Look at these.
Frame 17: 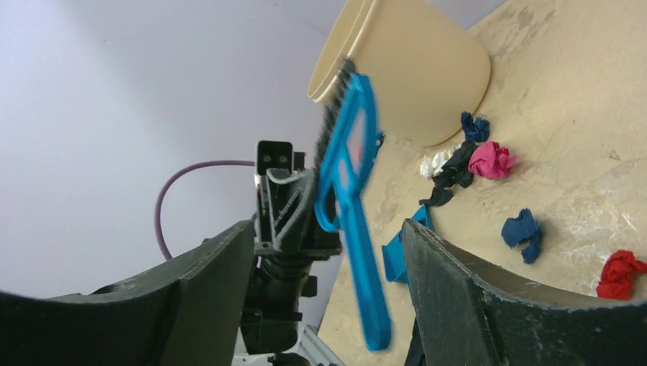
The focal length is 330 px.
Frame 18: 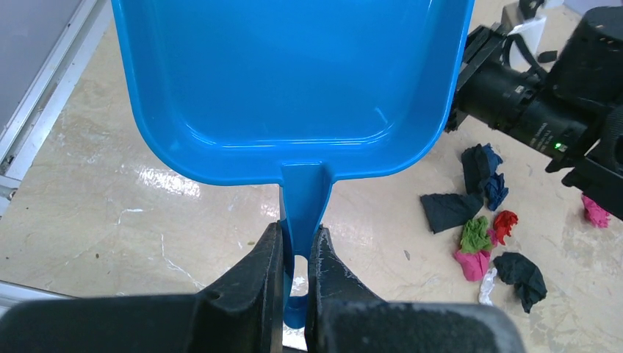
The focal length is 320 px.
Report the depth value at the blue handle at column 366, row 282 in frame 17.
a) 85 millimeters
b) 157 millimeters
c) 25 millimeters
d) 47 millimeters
b
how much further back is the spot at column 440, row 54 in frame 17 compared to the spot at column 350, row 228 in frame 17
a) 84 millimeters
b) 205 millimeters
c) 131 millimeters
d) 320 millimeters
d
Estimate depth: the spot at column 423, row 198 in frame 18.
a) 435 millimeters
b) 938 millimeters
a
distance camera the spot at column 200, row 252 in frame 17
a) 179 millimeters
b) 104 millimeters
b
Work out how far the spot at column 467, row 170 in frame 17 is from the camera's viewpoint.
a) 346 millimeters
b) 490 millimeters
b
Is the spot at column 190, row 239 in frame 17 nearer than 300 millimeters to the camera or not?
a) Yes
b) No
b
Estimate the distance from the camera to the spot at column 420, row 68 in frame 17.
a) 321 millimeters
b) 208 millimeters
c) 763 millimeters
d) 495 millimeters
d
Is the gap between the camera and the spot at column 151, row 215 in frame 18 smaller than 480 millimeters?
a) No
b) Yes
b
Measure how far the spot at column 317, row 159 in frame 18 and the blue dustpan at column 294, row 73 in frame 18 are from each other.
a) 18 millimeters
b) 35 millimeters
b
